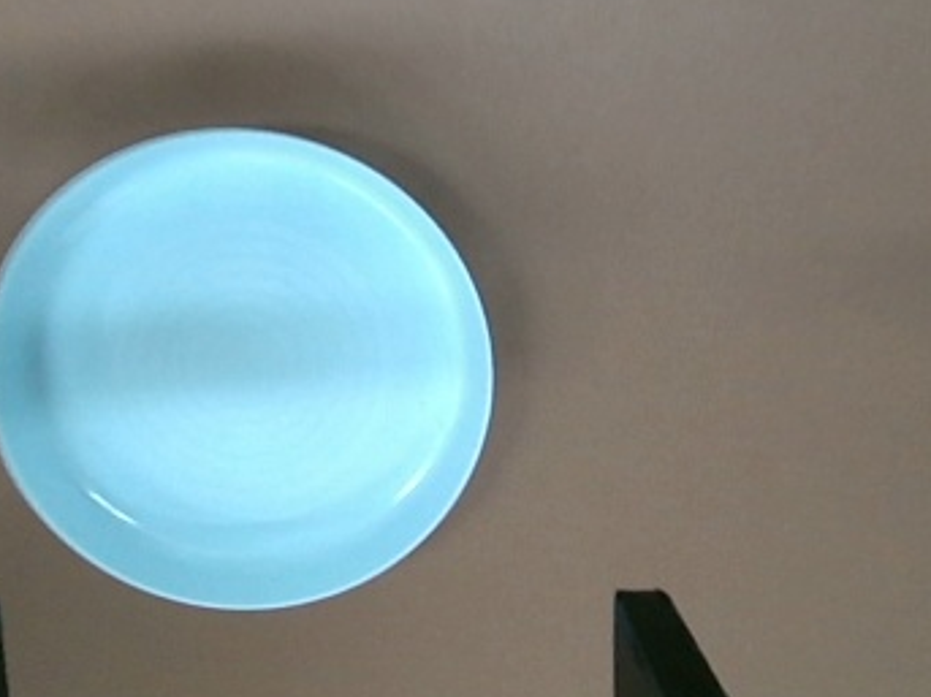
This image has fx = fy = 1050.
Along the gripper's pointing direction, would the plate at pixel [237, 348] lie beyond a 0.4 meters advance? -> no
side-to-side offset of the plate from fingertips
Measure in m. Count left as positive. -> 0.040
